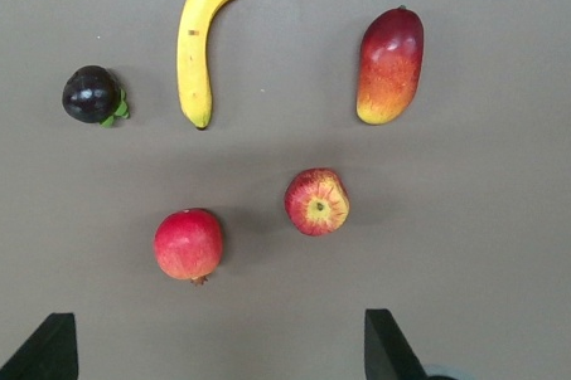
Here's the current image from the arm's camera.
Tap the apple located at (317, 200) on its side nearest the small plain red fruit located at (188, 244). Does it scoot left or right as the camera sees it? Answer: right
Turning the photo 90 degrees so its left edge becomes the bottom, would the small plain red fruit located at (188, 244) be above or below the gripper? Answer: below
